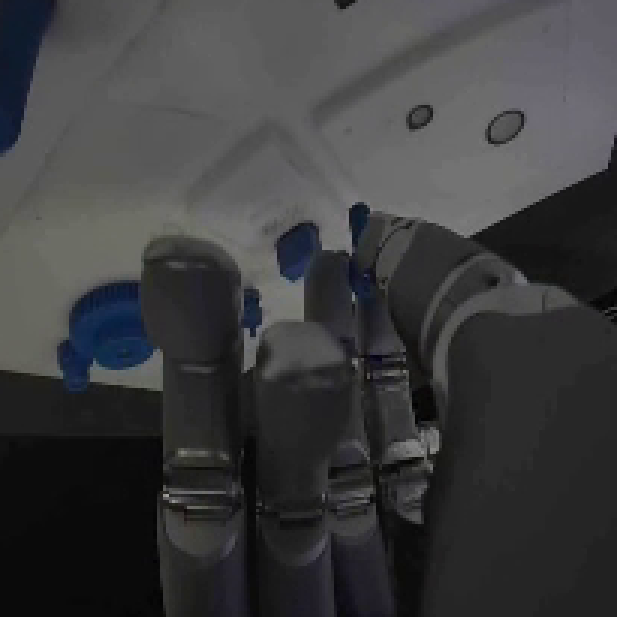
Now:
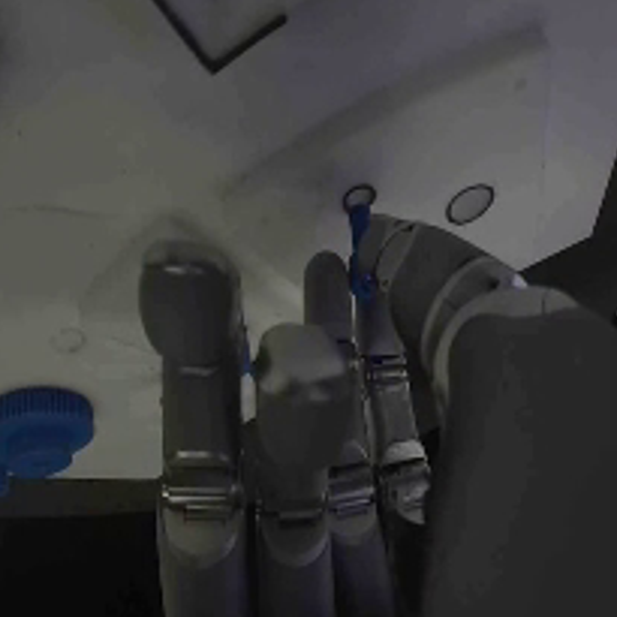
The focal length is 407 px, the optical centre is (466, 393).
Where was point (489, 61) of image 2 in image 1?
[524, 13]
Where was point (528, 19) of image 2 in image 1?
out of view
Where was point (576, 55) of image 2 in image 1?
[589, 9]
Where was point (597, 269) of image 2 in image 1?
[614, 201]
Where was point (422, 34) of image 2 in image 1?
out of view
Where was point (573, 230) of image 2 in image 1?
[590, 161]
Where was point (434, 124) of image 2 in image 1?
[482, 60]
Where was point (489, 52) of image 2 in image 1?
[524, 6]
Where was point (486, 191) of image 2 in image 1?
[518, 116]
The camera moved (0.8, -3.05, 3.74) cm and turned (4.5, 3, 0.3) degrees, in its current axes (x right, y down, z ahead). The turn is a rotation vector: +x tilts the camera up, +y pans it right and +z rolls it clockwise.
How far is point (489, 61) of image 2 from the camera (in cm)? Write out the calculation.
Match in image 1: (524, 13)
Lens distortion: too large to triangulate
Depth by eye: about 10.2 cm
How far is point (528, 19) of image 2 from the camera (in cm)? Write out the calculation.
Match in image 1: out of view, so can't triangulate
Depth by eye: about 9.3 cm
